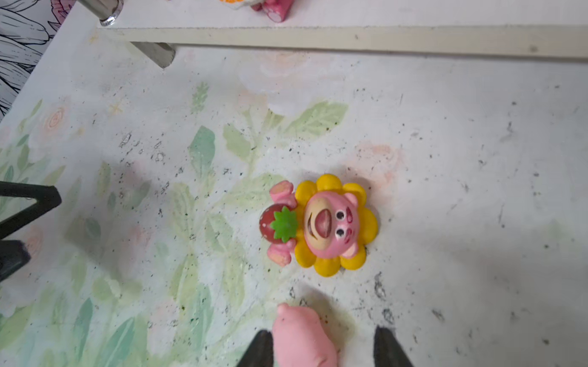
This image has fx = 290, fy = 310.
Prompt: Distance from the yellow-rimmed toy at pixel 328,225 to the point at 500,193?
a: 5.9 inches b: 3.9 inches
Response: b

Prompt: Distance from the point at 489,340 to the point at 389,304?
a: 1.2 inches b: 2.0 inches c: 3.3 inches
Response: b

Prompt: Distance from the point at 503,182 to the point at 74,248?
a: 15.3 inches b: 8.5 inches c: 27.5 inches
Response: a

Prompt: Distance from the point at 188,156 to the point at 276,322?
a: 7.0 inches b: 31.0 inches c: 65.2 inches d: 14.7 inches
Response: a

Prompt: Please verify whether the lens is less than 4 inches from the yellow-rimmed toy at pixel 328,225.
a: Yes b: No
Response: b

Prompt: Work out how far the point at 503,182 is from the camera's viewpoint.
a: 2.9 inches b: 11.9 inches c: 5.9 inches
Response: c

